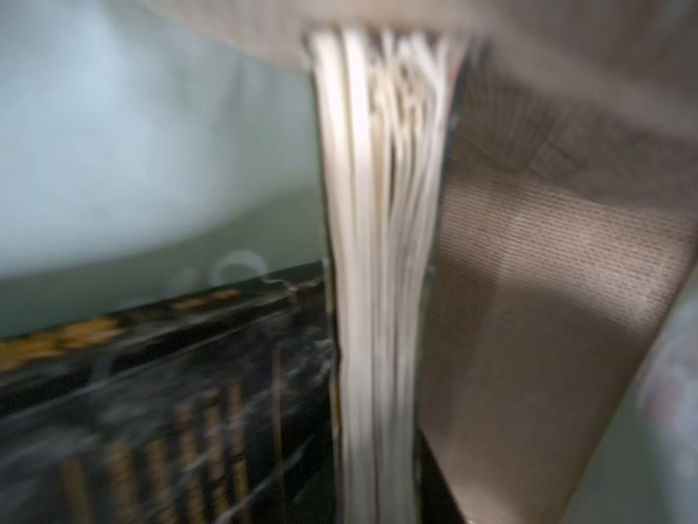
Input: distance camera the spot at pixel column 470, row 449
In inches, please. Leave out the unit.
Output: 7.4
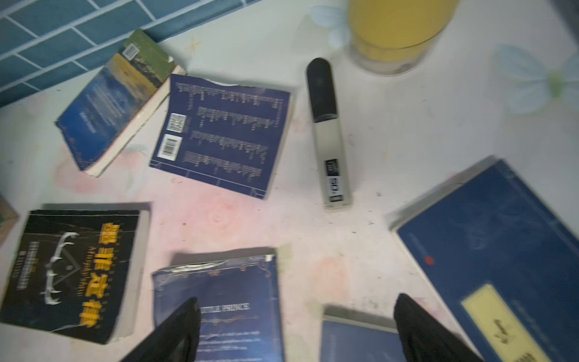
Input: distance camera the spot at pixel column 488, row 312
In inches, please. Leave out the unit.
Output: 7.1
